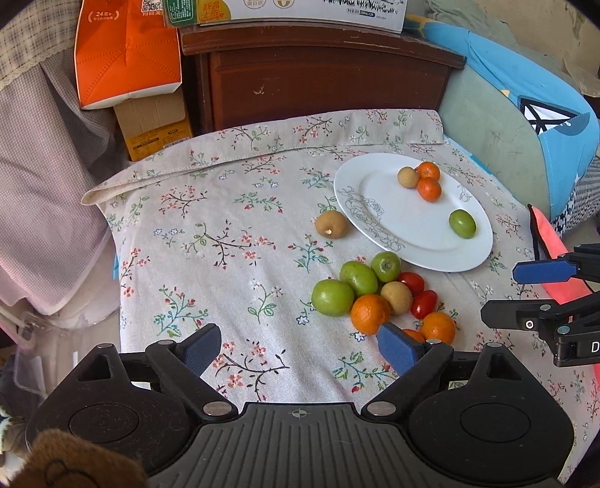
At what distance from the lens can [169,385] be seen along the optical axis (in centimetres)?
7.0

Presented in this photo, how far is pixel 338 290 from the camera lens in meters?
0.212

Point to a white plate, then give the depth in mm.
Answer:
(405, 225), 289 mm

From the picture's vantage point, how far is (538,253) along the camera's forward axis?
290 millimetres

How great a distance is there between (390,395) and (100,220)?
524 millimetres

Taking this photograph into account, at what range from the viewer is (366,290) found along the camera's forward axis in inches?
8.70

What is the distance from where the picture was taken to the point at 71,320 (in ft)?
1.530

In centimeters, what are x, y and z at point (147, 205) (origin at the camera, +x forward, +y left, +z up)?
(28.7, 17.8, 6.3)

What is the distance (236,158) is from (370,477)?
1.188 ft

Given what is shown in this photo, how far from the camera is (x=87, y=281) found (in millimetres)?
443

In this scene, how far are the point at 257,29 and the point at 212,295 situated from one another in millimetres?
302

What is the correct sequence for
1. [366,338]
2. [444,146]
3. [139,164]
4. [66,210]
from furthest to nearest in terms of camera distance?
1. [444,146]
2. [66,210]
3. [139,164]
4. [366,338]

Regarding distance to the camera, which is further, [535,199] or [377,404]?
[535,199]

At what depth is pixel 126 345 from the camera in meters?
0.193

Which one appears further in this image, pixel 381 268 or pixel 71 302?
pixel 71 302

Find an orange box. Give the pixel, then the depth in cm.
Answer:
(126,49), 26.3 cm

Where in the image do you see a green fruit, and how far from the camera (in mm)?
(462, 223), 275 mm

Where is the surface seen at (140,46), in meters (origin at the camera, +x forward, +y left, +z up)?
(0.271, 0.237, 0.315)

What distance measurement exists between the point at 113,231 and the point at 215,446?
371 mm

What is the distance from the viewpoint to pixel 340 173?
1.048 ft
